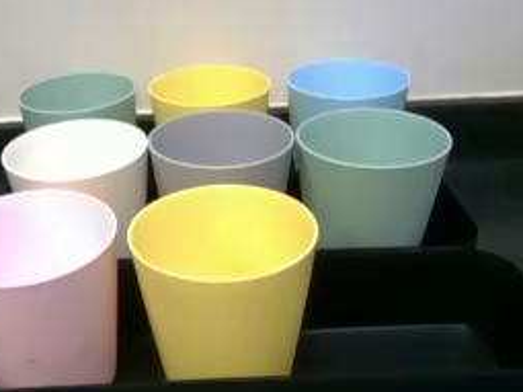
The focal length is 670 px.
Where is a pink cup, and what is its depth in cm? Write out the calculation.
Position in the image: (23, 251)
Edges: (23, 193), (23, 386)
Size in the image = 386 - 193 = 193 px
Real size ≈ 8.9 cm
Depth = focal length × real size / size in the image = 670 × 8.9 / 193 = 30.9 cm
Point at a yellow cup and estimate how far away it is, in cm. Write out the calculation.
Position in the image: (224, 239)
Edges: (222, 185), (222, 376)
Size in the image = 376 - 185 = 191 px
Real size ≈ 8.2 cm
Depth = focal length × real size / size in the image = 670 × 8.2 / 191 = 28.8 cm
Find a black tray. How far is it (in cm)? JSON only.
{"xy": [433, 341], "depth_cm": 33.4}
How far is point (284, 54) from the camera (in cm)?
47.9
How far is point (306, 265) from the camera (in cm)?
25.4
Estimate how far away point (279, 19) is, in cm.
46.5
